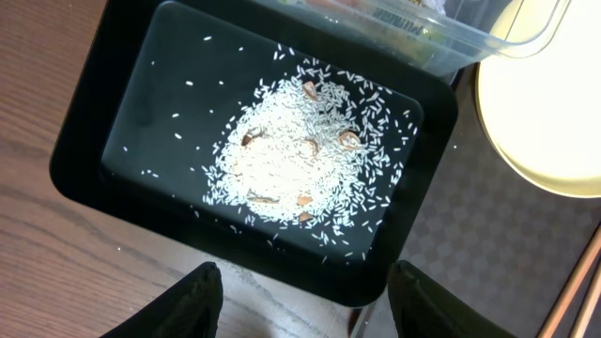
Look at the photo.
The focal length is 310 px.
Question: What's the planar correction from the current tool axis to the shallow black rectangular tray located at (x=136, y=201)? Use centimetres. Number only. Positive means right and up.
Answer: [-14.3, -6.8]

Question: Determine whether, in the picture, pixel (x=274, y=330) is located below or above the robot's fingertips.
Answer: below

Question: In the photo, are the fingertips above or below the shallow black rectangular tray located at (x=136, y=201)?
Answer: below

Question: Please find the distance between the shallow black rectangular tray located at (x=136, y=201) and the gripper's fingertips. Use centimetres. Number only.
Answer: 22.0

